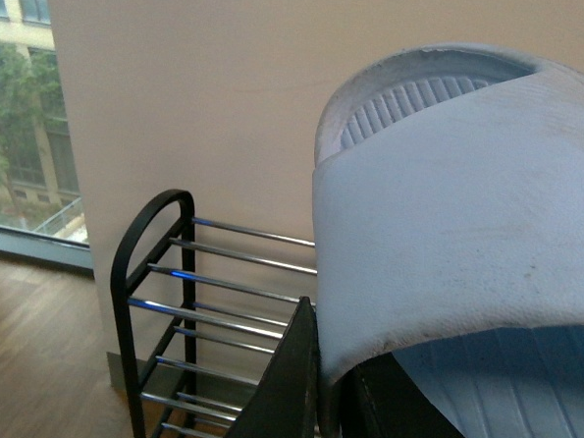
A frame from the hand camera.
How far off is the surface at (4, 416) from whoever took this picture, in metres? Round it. ~0.80 m
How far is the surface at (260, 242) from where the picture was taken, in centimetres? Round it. ~53 cm
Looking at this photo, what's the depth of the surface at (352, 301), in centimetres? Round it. ~7 cm
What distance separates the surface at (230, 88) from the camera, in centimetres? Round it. ~45 cm
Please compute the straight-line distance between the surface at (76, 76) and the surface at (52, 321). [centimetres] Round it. ~83 cm
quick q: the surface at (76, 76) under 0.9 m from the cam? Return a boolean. True
